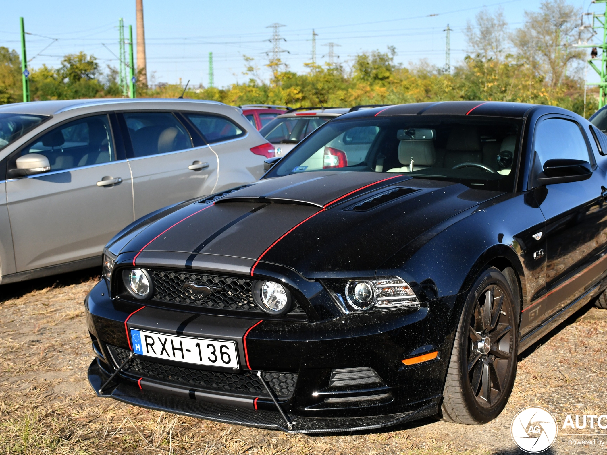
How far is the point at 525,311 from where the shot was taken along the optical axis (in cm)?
318

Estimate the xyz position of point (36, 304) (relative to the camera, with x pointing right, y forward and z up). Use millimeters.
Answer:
(-2128, 5142, -614)

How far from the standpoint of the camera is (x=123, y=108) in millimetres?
5794

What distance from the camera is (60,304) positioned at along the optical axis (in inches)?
201

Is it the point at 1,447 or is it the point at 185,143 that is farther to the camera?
the point at 185,143

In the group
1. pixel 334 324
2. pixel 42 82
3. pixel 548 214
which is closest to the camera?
pixel 334 324

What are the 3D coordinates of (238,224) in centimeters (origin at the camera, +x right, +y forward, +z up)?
(-30, 292, 1)

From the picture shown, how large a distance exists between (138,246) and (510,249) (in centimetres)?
173

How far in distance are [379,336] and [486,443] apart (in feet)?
2.64

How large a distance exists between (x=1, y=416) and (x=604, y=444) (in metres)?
2.80

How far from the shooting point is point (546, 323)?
3520mm

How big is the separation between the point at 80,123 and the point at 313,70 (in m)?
35.0

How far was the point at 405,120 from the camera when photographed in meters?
3.97

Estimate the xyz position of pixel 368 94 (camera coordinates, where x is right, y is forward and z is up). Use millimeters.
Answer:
(3919, 38605, 8075)

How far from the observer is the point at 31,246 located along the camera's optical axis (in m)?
5.04

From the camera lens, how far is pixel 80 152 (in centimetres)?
544

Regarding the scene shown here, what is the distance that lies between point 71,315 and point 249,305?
2660 mm

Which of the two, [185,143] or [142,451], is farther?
[185,143]

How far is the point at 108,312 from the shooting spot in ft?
9.41

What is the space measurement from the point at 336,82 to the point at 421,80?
6.40 m

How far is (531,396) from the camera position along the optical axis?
128 inches

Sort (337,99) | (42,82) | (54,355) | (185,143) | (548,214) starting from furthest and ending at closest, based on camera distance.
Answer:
(42,82), (337,99), (185,143), (54,355), (548,214)

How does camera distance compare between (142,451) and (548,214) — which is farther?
(548,214)
